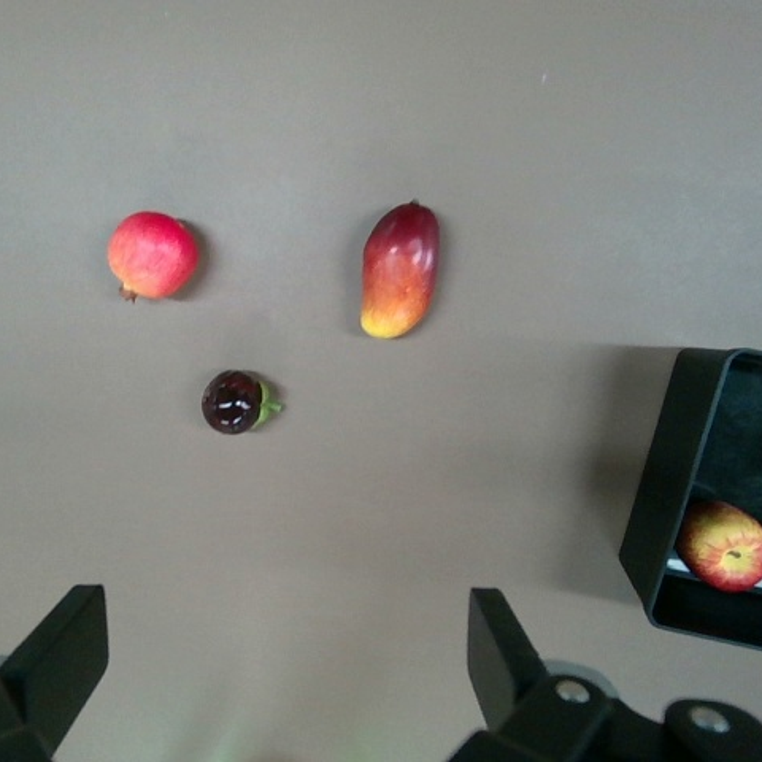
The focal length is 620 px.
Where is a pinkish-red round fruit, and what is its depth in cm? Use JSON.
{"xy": [153, 253], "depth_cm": 54.8}
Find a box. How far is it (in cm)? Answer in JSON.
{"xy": [735, 443], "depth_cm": 57.9}
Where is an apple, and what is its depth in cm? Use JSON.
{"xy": [724, 546], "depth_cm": 53.2}
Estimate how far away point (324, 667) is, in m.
0.674
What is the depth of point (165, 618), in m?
0.687
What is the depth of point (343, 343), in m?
0.607
